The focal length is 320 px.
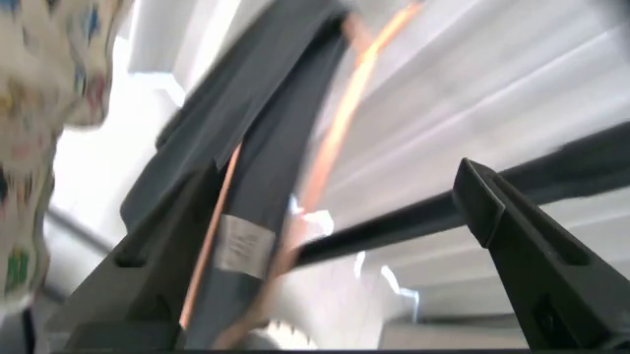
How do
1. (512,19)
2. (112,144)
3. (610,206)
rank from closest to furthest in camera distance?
(512,19) < (610,206) < (112,144)

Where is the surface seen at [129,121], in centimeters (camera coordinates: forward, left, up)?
(106.4, 61.9, 19.0)

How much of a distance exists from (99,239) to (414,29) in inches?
39.21

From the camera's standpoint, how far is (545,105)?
2.251 feet

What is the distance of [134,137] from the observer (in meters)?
1.054

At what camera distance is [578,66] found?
0.614 meters

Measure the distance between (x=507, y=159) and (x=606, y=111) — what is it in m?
0.217

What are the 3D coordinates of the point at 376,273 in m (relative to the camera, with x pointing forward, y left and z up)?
(1.428, -0.289, -0.435)

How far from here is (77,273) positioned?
2.771 feet

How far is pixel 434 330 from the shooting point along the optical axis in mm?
1231

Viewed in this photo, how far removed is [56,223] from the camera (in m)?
0.854

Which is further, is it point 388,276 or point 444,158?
point 388,276

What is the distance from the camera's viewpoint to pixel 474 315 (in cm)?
125.0

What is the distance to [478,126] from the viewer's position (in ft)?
2.560

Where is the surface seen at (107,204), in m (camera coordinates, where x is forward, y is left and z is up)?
(0.942, 0.614, -0.080)

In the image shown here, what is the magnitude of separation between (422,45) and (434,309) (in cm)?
116.6

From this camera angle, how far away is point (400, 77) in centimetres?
77.6

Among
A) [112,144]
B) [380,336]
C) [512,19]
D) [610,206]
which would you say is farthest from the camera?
[380,336]

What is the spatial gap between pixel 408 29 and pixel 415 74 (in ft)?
0.346

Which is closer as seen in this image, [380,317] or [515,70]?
[515,70]

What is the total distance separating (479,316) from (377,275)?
427 mm

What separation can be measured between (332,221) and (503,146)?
0.716 metres

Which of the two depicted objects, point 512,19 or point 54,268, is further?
point 54,268
